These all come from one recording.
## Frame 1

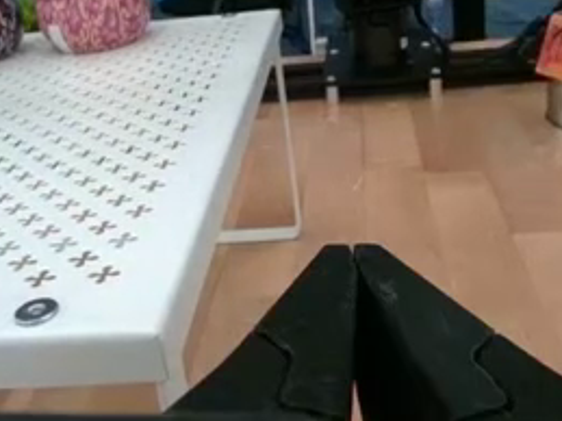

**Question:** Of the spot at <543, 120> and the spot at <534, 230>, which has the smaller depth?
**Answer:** The spot at <534, 230>

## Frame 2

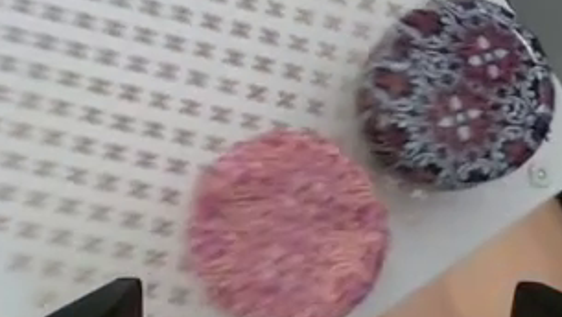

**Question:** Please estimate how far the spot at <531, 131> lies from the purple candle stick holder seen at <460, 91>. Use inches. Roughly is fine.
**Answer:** 1 in

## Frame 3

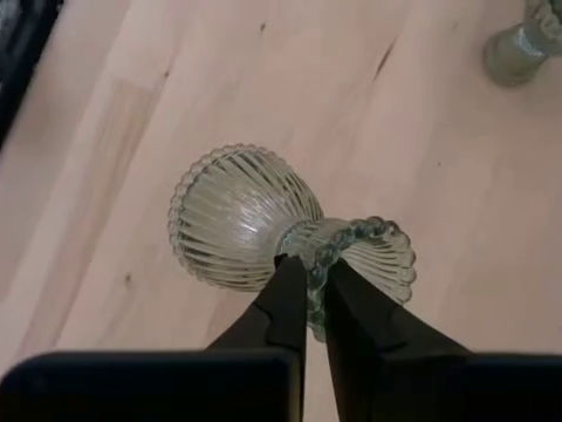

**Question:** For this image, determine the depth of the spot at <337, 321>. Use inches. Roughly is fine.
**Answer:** 3 in

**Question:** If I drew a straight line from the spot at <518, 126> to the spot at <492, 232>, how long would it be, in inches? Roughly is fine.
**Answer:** 3 in

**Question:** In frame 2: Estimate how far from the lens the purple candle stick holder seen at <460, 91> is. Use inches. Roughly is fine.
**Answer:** 8 in

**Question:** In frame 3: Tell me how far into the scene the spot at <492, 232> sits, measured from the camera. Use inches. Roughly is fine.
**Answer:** 10 in

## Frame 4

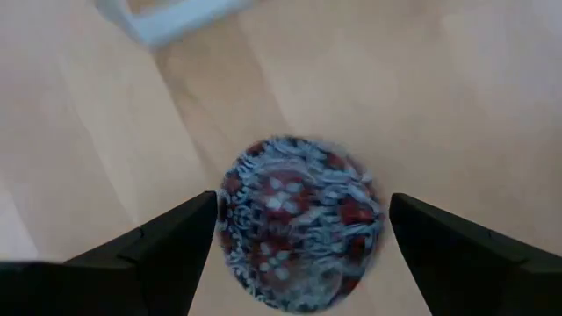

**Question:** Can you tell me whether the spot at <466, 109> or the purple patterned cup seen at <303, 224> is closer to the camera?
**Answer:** The purple patterned cup seen at <303, 224>

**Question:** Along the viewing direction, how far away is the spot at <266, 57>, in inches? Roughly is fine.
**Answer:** 6 in

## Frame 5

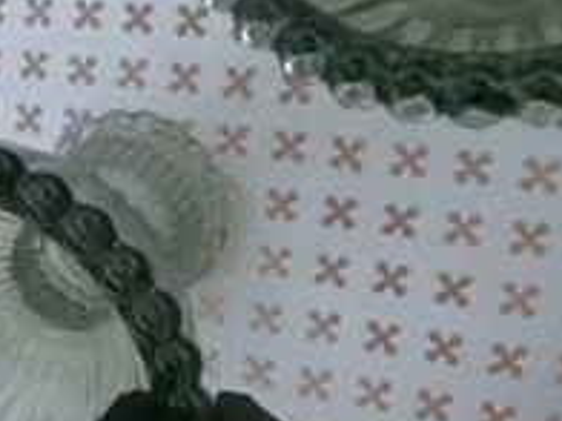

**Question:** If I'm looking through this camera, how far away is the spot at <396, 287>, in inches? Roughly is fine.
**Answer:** 7 in

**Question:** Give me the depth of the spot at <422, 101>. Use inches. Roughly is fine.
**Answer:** 4 in

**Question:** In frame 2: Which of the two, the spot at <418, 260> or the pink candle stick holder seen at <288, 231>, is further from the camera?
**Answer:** The spot at <418, 260>

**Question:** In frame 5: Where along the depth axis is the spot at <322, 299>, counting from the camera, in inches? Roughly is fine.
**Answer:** 7 in

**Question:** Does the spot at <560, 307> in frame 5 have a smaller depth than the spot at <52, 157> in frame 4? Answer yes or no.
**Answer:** No

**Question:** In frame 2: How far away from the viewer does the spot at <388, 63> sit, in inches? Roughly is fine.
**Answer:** 7 in

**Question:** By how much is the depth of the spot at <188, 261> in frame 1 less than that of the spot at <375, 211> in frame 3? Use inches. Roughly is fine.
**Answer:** 3 in

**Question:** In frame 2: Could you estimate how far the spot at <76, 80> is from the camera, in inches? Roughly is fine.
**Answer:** 9 in

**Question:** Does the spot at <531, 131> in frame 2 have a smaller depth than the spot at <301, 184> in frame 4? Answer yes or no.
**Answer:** No

